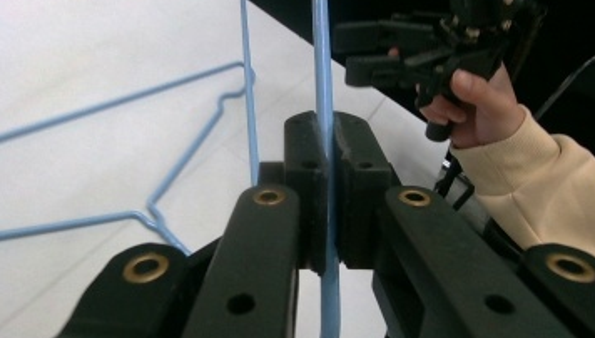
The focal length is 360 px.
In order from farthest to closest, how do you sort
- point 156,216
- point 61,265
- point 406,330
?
point 156,216, point 61,265, point 406,330

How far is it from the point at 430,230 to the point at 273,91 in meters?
0.358

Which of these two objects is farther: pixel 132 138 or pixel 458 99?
pixel 458 99

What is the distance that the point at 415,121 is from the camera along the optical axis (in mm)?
489

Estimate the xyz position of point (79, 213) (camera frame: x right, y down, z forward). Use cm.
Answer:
(-14.6, 3.0, 23.9)

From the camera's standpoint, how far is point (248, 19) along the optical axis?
19.17 inches

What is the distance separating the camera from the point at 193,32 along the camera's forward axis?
0.418m

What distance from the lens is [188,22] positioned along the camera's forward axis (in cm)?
42.7

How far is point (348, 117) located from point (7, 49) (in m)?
0.327

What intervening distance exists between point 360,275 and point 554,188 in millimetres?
181

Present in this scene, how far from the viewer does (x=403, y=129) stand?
46.5 centimetres

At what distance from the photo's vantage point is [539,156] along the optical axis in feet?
1.008

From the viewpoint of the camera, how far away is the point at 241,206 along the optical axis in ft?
0.254

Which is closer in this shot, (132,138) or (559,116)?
(132,138)

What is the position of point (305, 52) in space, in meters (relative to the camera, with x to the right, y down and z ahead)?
(0.010, -0.157, 0.490)

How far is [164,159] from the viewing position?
0.962 ft

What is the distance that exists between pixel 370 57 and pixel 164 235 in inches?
8.14
